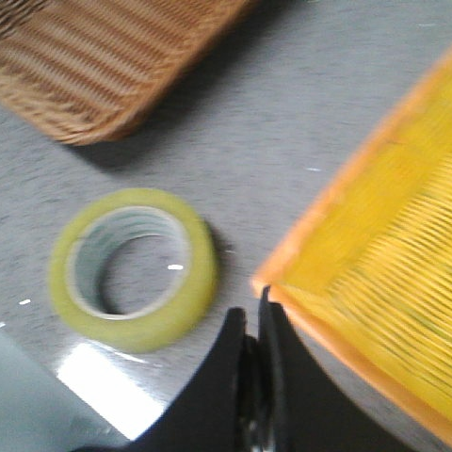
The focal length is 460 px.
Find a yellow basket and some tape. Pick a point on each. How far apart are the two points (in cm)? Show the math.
Yellow basket: pixel (414, 268), depth ≈ 33.9 cm
Tape: pixel (130, 214), depth ≈ 33.9 cm
Offset in the image plane ≈ 21.1 cm
Depth offset = 33.9 − 33.9 = 0.0 cm
Straight-line distance = √(offset in the image plane² + depth offset²) = √(21.1² + 0.0²) = 21.1 cm
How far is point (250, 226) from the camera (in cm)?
37.3
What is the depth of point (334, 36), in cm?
45.1
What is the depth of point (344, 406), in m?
0.072
